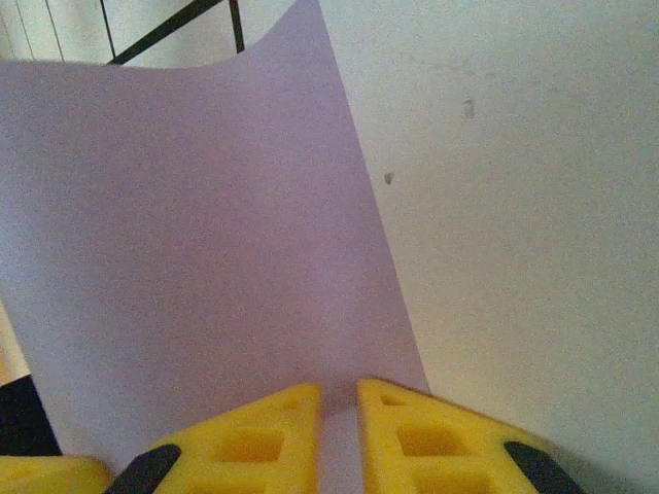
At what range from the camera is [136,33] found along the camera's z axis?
14.2cm

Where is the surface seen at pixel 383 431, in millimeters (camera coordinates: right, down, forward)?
(9, 30, 67)

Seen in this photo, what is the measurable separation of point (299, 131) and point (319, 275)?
0.107 feet

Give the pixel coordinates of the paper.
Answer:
(196, 226)

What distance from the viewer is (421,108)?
0.06 metres

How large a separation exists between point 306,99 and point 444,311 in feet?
0.17

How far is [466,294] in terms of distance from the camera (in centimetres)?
6.7

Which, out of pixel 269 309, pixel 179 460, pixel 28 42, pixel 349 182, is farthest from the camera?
pixel 28 42

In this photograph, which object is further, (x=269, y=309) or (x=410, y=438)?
(x=269, y=309)

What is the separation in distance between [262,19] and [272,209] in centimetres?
4.2

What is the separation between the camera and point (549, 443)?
6.3cm

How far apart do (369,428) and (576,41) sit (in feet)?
0.20

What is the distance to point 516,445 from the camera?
2.43 inches

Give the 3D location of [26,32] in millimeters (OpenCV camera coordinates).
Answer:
(-222, -160, 296)

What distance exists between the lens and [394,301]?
8.1cm

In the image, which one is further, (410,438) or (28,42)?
(28,42)

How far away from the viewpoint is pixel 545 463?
0.187 ft

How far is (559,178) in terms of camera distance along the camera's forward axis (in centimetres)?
5.2
